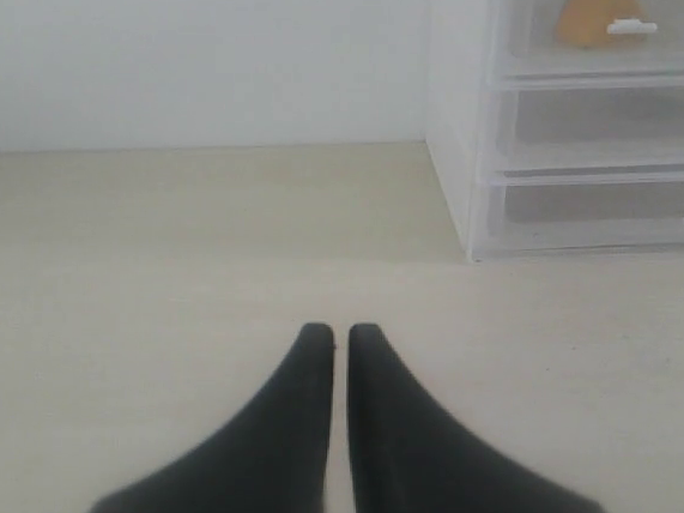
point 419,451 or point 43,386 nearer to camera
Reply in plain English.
Pretty sure it's point 419,451.
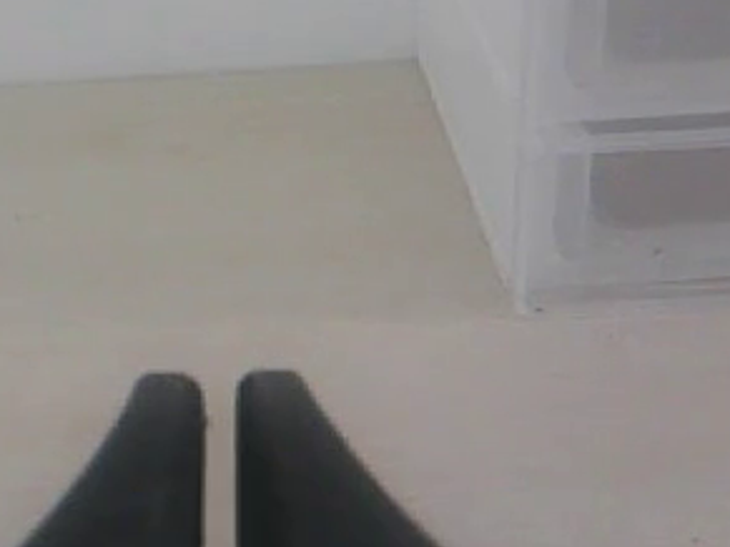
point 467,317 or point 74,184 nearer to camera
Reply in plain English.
Pretty sure it's point 467,317.
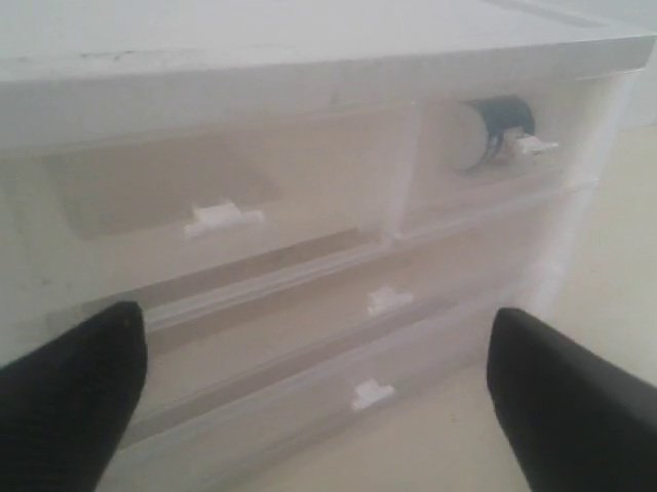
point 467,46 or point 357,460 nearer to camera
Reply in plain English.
Pretty sure it's point 467,46.
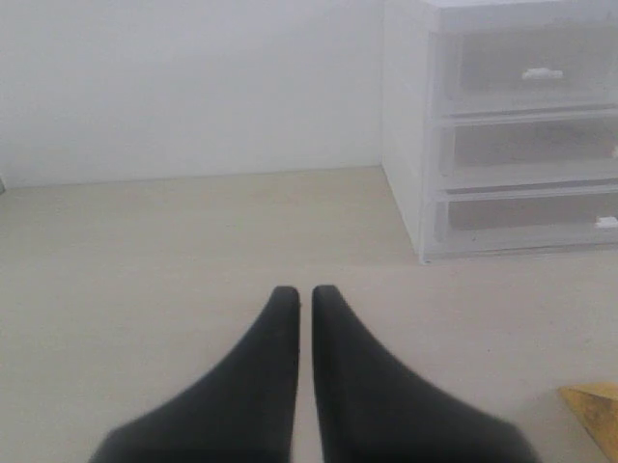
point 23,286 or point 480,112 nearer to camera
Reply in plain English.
Pretty sure it's point 480,112.
